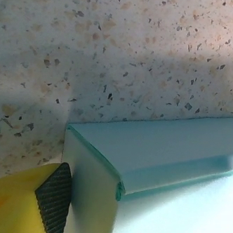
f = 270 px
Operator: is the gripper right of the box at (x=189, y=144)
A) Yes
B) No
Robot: B
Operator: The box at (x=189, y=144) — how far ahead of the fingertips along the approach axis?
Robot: 13 mm
